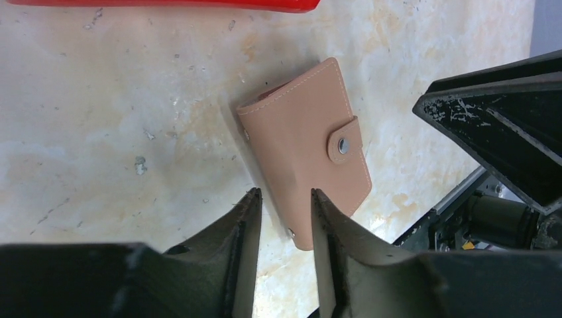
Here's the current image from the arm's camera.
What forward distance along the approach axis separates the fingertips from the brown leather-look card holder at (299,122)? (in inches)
1.6

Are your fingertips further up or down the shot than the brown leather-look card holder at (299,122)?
down

